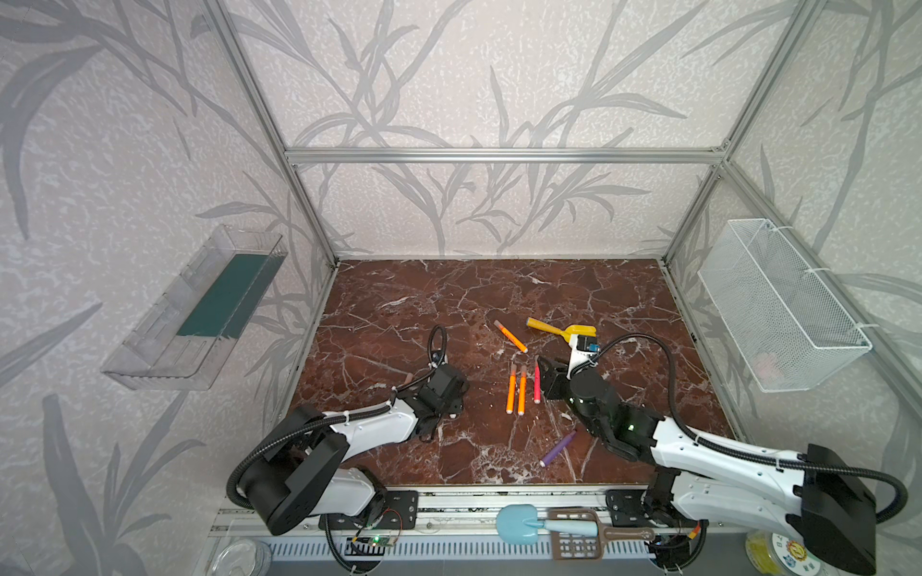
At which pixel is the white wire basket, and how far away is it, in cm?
(788, 327), 64.6 cm
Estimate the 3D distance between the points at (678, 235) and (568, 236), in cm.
36.3
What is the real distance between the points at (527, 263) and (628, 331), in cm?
39.5
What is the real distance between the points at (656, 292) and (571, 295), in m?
0.279
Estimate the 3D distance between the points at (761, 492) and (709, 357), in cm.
65.2
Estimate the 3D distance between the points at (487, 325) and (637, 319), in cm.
46.2
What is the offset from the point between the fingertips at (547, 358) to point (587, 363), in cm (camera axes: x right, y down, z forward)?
5.5, -1.6, -12.8
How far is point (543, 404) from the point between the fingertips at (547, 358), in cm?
17.2
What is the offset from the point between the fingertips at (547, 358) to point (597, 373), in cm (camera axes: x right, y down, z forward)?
5.2, -1.2, -19.5
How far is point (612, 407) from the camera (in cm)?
58.9
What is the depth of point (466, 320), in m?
1.078
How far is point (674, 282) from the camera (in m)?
1.236
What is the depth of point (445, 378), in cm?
70.2
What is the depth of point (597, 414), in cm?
60.4
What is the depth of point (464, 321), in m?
1.075
